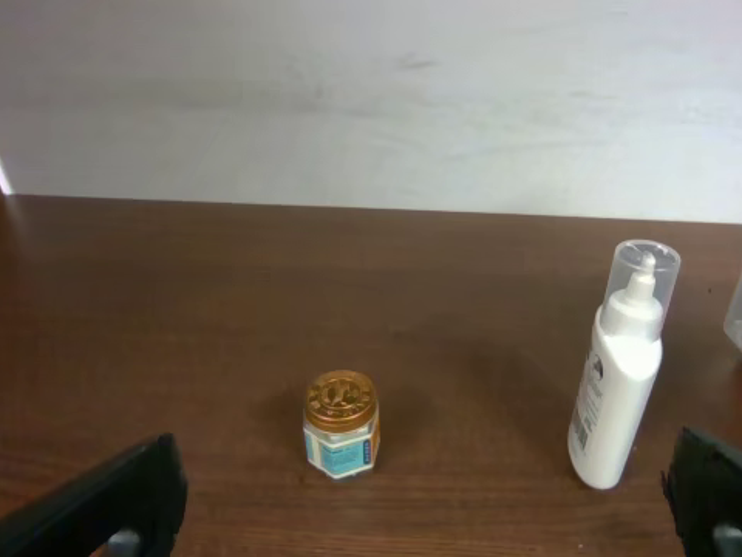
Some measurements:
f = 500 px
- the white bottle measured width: 3.3 cm
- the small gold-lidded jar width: 4.0 cm
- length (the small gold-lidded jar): 6.0 cm
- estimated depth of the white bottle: 23.8 cm
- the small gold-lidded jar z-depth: 26.7 cm
